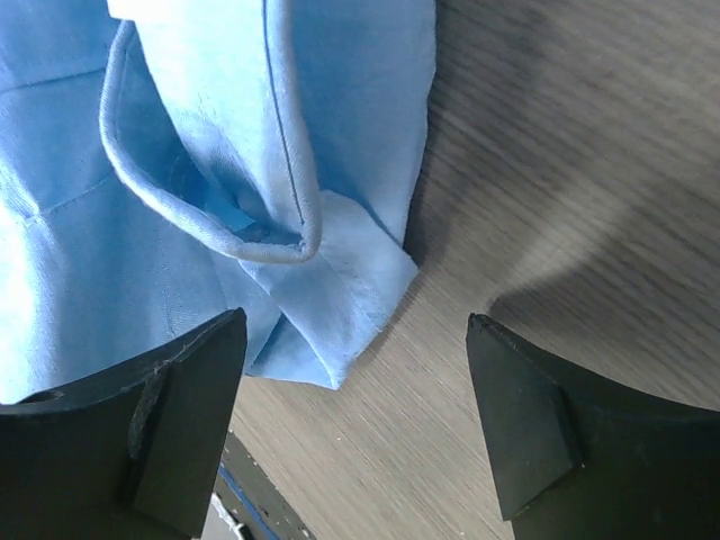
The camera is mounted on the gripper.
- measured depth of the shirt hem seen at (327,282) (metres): 0.161
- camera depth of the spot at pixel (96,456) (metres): 0.068
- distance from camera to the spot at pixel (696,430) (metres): 0.048
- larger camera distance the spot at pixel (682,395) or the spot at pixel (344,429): spot at pixel (344,429)
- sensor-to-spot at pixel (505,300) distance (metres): 0.146
